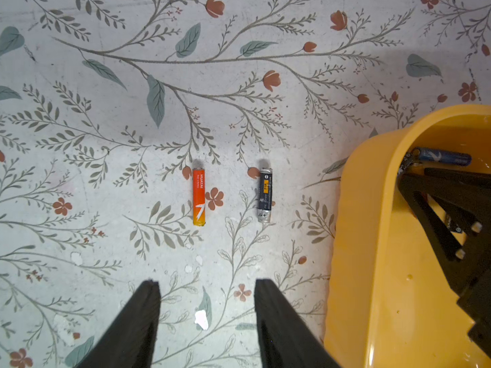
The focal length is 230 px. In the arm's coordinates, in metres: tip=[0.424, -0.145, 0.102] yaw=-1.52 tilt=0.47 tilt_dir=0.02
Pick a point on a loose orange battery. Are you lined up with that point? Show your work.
Loose orange battery: at (199, 196)
Where the gripper would land: (211, 226)
Gap right in the picture ≈ -0.010 m
Gap up in the picture ≈ 0.025 m
Picture right, in the arm's axes = (cos(yaw), sin(yaw)) = (cos(-1.52), sin(-1.52)) = (0.051, -0.999)
Picture up, in the arm's axes = (-sin(yaw), cos(yaw)) = (0.999, 0.051)
Move = gap right · picture right + gap up · picture up = -0.010 · (0.051, -0.999) + 0.025 · (0.999, 0.051) = (0.024, 0.011) m
New position = tip + move = (0.424, -0.145) + (0.024, 0.011) = (0.448, -0.134) m
Length of the move = √(0.024² + 0.011²) = 0.026 m
Lined up (within 0.02 m)? 0.026 ≥ 0.02, so no
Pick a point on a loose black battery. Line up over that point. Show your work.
Loose black battery: at (265, 195)
Where the gripper would land: (211, 226)
Gap right in the picture ≈ 0.043 m
Gap up in the picture ≈ 0.026 m
Picture right, in the arm's axes = (cos(yaw), sin(yaw)) = (cos(-1.52), sin(-1.52)) = (0.051, -0.999)
Picture up, in the arm's axes = (-sin(yaw), cos(yaw)) = (0.999, 0.051)
Move = gap right · picture right + gap up · picture up = 0.043 · (0.051, -0.999) + 0.026 · (0.999, 0.051) = (0.028, -0.042) m
New position = tip + move = (0.424, -0.145) + (0.028, -0.042) = (0.452, -0.187) m
Length of the move = √(0.028² + (-0.042)²) = 0.050 m
Lined up before the move (within 0.02 m)? 0.050 ≥ 0.02, so no
